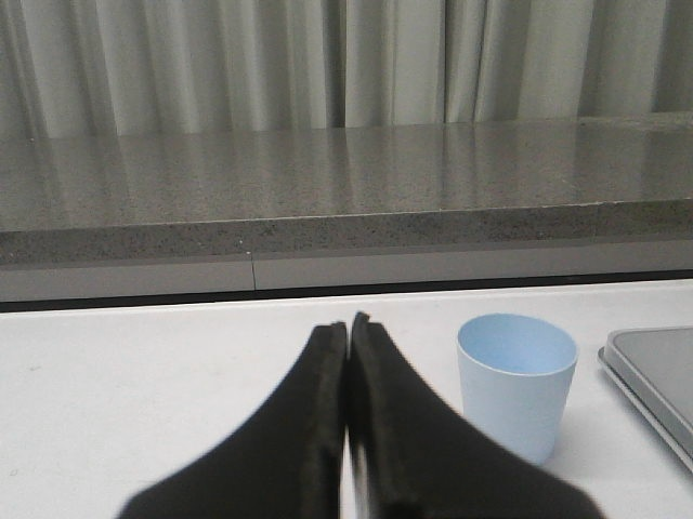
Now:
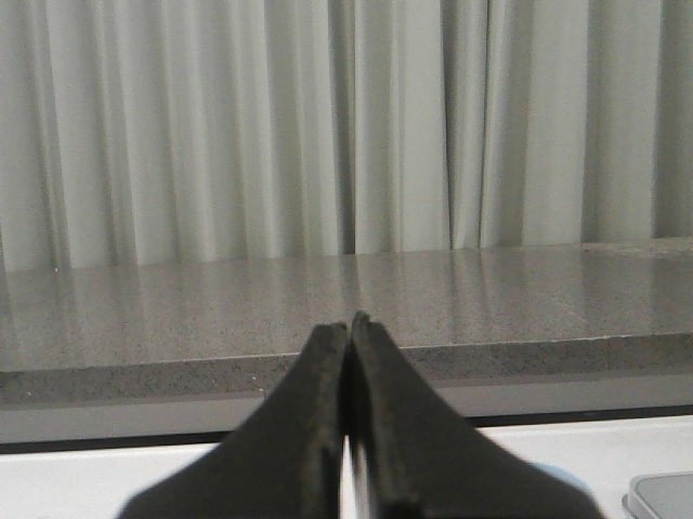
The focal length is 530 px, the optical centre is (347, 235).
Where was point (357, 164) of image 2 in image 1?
[348, 28]
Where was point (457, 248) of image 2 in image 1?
[450, 121]
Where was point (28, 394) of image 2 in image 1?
[10, 255]
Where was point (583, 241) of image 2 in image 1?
[580, 115]
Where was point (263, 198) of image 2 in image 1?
[247, 65]
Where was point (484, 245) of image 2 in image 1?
[478, 119]
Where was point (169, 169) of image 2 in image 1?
[143, 30]
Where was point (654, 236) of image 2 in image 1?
[654, 110]
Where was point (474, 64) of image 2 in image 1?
out of view
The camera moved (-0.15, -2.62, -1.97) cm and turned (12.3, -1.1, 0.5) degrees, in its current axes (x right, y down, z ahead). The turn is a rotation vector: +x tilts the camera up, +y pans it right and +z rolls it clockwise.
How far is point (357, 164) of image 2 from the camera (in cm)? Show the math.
Match in image 1: (348, 28)
Lens distortion: small
With the camera's turn undone = (348, 28) rotated by (-12.3, 1.1, -0.5) degrees = (357, 151)
Shift in y = 151 - 164 = -13 px
Pixels from centre = 151 - 235 = -84 px
Depth = (focal length * move down - pixels from centre * move ahead) / shift = (530 * (-2.62) - (-84) * (-1.97)) / (-13) = (-1388.6 - 165.48) / (-13) = -1554.08 / (-13) = 119.5 cm
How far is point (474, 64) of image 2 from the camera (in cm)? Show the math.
Match in image 1: out of view, so can't triangulate
Depth ≈ 114.6 cm
